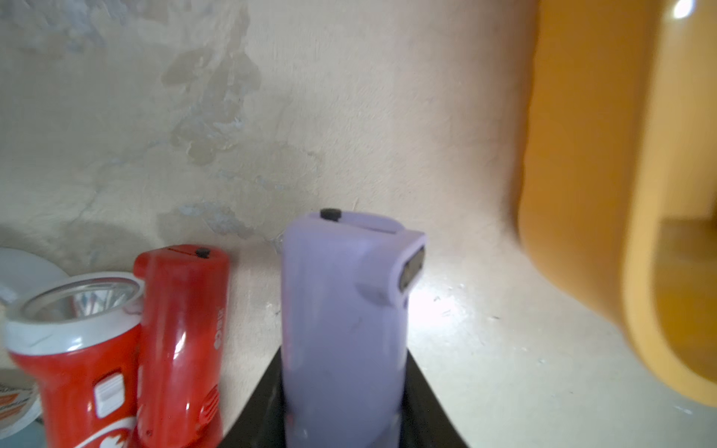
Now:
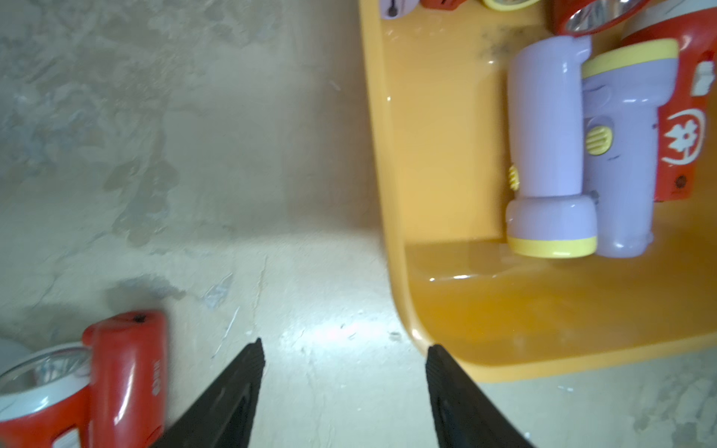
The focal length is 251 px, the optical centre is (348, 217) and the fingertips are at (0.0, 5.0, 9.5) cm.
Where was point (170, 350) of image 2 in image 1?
[230, 297]
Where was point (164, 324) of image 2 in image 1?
[228, 266]
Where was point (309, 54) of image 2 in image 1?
out of view
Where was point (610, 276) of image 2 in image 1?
out of view
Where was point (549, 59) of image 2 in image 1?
out of view
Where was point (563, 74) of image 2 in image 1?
out of view
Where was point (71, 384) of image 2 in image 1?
[118, 321]
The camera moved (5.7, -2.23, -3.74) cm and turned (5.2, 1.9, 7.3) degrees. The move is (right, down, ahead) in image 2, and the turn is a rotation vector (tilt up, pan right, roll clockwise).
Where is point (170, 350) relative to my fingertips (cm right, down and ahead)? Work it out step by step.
Match in image 1: (230, 297)
Lens distortion: small
With the camera's turn undone = (230, 297) rotated by (-5.2, -1.9, -7.3) degrees = (228, 340)
Disparity in x = 228 - 170 = 58 px
Pixels from centre = 228 - 348 = -120 px
Depth = (focal length · move right - pixels from centre · move ahead) / disparity = (251 · 5.7 - (-120) · (-3.74)) / 58 = (1430.7 - 448.8) / 58 = 981.9 / 58 = 16.9 cm
Right of the camera ≈ -12.0 cm
Down from the camera ≈ 8.4 cm
From the fingertips = (right, down, depth) - fingertips = (-12.0, 8.4, 16.9) - (0.0, 5.0, 9.5) = (-12.0, 3.4, 7.4) cm
Between the fingers? no
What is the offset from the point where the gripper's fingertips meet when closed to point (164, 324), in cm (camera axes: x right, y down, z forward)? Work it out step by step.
Match in image 1: (228, 266)
Lens distortion: small
With the camera's turn undone = (228, 266) rotated by (-5.2, -1.9, -7.3) degrees = (223, 307)
Disparity in x = 223 - 164 = 59 px
Pixels from centre = 223 - 348 = -125 px
Depth = (focal length · move right - pixels from centre · move ahead) / disparity = (251 · 5.7 - (-125) · (-3.74)) / 59 = (1430.7 - 467.5) / 59 = 963.2 / 59 = 16.3 cm
Right of the camera ≈ -12.0 cm
Down from the camera ≈ 6.5 cm
From the fingertips = (right, down, depth) - fingertips = (-12.0, 6.5, 16.3) - (0.0, 5.0, 9.5) = (-12.0, 1.5, 6.8) cm
Between the fingers? no
